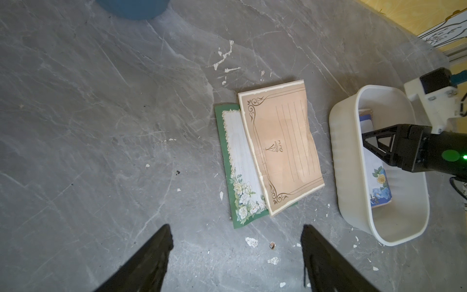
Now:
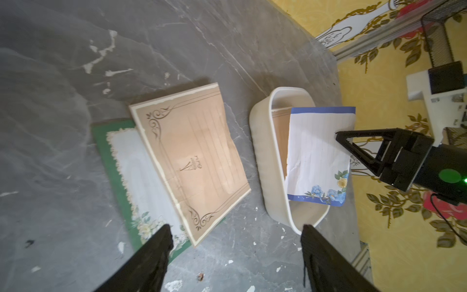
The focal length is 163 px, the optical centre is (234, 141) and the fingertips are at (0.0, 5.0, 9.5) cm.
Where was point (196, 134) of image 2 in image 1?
[281, 123]
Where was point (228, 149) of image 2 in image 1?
[306, 140]
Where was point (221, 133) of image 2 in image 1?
[302, 125]
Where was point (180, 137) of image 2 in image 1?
[268, 122]
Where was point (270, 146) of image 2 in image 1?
[353, 143]
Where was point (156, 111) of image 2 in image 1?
[254, 99]
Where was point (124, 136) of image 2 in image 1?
[232, 115]
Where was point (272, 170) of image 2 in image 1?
[351, 167]
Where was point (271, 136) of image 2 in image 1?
[355, 132]
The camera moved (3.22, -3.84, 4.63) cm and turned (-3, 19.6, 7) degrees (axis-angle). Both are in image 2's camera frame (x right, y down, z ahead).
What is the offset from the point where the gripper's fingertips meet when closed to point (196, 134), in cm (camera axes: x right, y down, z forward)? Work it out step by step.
In image 1: (281, 123)
Lens distortion: small
With the camera's turn undone = (281, 123) rotated by (3, -19.6, -7) degrees = (221, 113)
Shift in x = 221 - 196 = 25 px
Pixels from centre = 221 - 234 = -13 px
Depth = (focal length * move right - pixels from centre * move ahead) / shift = (163 * 3.22 - (-13) * 4.63) / 25 = (524.86 - (-60.19)) / 25 = 585.05 / 25 = 23.4 cm
Right of the camera = (x - centre x) * depth / focal length = (196 - 234) * 23.4 / 163 = -5.5 cm
Down from the camera = (y - centre y) * depth / focal length = (134 - 141) * 23.4 / 163 = -1.0 cm
Offset = (right, down, depth) - fingertips = (-5.5, -1.0, 23.4) - (0.0, 5.0, 9.5) = (-5.5, -6.0, 13.9) cm
If I closed now, would that point be between the fingertips? no
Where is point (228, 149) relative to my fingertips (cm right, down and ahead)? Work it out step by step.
In image 1: (306, 140)
Lens distortion: small
With the camera's turn undone = (306, 140) rotated by (3, -19.6, -7) degrees = (245, 127)
Shift in y = 127 - 149 = -22 px
Pixels from centre = 127 - 141 = -14 px
Depth = (focal length * move down - pixels from centre * move ahead) / shift = (163 * (-3.84) - (-14) * 4.63) / (-22) = (-625.92 - (-64.82)) / (-22) = -561.1 / (-22) = 25.5 cm
Right of the camera: about -1.0 cm
Down from the camera: about 1.1 cm
Offset = (right, down, depth) - fingertips = (-1.0, 1.1, 25.5) - (0.0, 5.0, 9.5) = (-1.0, -3.9, 16.0) cm
If I closed now, would that point be between the fingertips? no
